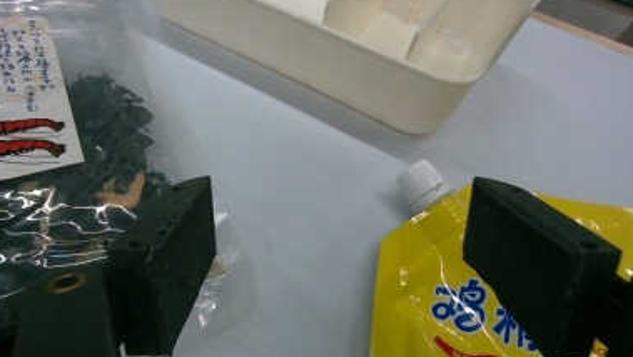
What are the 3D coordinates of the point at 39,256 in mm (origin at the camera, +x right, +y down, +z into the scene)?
(-110, 31, 141)

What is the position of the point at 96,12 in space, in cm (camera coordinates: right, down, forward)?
(-15.0, -11.3, 24.0)

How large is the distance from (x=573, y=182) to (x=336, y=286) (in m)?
0.165

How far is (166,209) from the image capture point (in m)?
0.078

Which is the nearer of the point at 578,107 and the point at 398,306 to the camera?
the point at 398,306

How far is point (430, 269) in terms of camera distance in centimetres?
16.0

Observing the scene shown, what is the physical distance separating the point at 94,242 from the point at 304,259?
0.289 feet

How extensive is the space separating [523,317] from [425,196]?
0.310 ft

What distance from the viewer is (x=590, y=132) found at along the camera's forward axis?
0.252 m

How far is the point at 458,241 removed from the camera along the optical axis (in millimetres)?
169

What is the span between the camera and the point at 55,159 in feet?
0.554

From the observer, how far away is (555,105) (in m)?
0.263

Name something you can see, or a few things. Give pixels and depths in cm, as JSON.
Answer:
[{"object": "pouch", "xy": [421, 307], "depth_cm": 14.9}, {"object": "bag", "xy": [37, 142], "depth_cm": 17.3}]

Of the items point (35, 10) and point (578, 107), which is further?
point (578, 107)

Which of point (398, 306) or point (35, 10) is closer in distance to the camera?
point (398, 306)

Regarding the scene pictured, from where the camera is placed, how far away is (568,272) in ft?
0.221

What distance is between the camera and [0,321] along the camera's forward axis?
0.408ft

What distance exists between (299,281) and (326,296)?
1.3 cm
